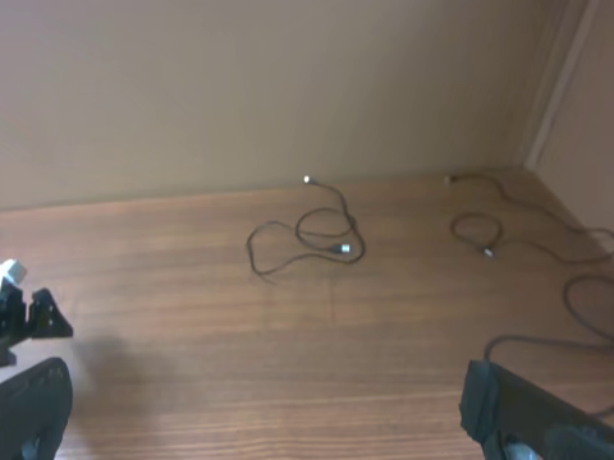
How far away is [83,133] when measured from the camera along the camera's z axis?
2.693ft

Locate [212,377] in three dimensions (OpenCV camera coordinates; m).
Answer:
(-0.135, 0.211, 0.585)

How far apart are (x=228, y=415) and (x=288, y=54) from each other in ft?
2.023

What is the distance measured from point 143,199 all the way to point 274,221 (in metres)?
0.318

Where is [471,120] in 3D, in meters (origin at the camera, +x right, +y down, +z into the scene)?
(0.341, -0.229, 0.893)

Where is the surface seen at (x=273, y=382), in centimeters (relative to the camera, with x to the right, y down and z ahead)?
(-4.8, 21.4, 58.0)

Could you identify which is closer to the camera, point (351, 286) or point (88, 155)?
point (351, 286)

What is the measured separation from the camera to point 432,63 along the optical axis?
31.60 inches

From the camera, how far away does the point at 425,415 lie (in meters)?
0.544

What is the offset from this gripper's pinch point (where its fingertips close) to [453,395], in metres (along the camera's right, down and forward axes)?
(0.200, 0.184, 0.469)

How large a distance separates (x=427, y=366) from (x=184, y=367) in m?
0.349

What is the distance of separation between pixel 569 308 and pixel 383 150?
1.495 ft

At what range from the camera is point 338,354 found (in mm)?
613

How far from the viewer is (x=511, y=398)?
0.083m

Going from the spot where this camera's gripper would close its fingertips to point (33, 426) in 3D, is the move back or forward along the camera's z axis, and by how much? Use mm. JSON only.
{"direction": "back", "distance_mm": 18}

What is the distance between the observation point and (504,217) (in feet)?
2.758

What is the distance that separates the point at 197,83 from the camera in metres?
0.780

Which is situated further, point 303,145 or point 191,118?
point 303,145

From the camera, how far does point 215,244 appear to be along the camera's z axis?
0.800 m

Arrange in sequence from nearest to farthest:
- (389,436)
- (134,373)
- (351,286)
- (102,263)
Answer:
(389,436)
(134,373)
(351,286)
(102,263)

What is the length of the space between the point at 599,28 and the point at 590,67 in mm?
62

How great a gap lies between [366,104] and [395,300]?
40.2 cm

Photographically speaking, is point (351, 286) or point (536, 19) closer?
point (351, 286)

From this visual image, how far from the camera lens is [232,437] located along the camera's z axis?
1.711ft

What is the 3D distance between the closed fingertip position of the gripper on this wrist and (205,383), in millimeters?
535

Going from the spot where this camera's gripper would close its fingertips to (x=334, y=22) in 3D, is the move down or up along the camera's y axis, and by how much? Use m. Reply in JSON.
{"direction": "up", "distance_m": 0.402}

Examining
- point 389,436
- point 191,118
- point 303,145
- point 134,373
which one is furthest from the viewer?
point 303,145
